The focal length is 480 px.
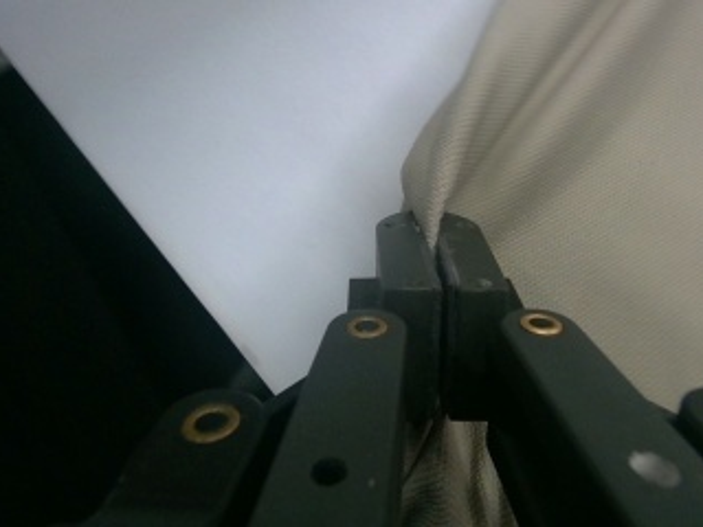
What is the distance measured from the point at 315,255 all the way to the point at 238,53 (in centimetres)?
8.4

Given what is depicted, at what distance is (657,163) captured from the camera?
15.7cm

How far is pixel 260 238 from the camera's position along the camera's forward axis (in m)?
0.144

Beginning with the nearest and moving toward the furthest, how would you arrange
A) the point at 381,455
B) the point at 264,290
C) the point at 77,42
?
the point at 381,455
the point at 264,290
the point at 77,42

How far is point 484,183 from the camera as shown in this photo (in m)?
0.145

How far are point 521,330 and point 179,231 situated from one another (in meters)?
0.110

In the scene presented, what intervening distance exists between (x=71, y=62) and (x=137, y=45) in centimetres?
2.3

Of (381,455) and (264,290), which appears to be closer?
(381,455)

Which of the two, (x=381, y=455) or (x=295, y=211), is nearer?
(x=381, y=455)

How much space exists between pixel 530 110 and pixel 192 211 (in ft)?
0.360

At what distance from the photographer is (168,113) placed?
0.165 m

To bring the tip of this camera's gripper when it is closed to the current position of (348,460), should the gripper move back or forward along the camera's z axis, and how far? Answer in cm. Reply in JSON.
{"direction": "back", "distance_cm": 6.0}

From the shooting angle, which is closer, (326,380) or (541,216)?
(326,380)

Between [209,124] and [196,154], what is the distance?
0.041 feet

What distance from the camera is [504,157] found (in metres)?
0.145

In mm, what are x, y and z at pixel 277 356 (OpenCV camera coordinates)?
(-19, 25, 129)

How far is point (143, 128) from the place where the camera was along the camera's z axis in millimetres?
163

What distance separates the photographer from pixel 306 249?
0.142m

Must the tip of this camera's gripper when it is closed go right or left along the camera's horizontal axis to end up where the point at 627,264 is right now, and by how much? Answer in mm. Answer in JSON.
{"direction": "right", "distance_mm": 71}

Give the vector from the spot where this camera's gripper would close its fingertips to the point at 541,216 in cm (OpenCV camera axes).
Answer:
(4.4, -2.2, 3.9)

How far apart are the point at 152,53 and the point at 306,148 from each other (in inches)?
2.74

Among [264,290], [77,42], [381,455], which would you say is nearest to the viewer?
[381,455]

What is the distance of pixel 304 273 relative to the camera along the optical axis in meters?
0.139

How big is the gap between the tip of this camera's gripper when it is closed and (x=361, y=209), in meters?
0.045

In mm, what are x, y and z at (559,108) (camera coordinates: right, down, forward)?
(67, -50, 149)

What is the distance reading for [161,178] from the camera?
0.154m

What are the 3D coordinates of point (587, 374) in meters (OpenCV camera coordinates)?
(0.031, 0.015, 0.060)
